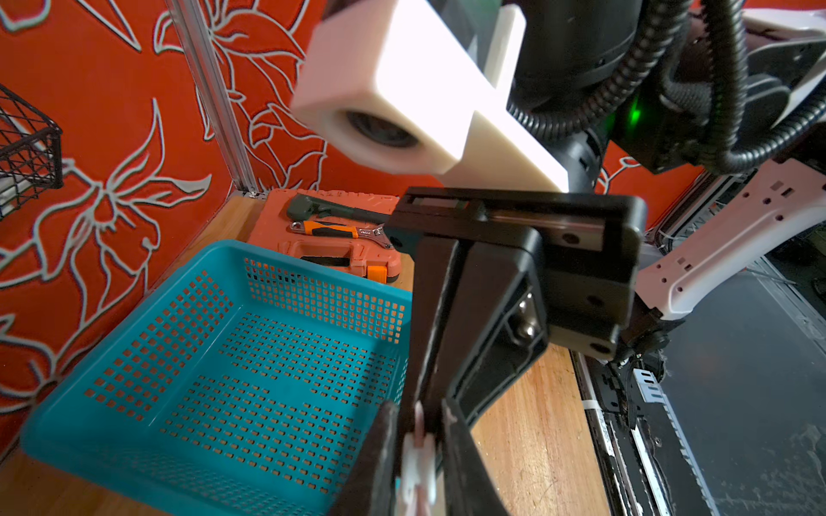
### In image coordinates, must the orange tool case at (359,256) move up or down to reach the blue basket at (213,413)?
Down

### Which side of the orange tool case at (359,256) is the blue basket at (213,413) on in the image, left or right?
Left

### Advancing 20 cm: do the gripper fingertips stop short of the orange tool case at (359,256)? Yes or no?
Yes

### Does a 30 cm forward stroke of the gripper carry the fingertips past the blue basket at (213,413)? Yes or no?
Yes

